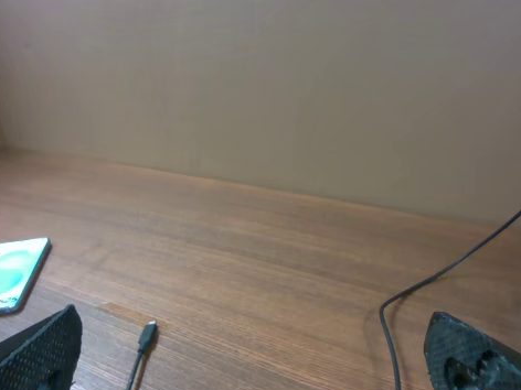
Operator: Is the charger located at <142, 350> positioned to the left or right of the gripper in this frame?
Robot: The charger located at <142, 350>? left.
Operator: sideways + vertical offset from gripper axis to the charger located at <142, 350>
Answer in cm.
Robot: It's 10.1 centimeters left and 18.8 centimeters down.
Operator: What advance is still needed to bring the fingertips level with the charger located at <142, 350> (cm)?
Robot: Estimated 16.2 centimeters.
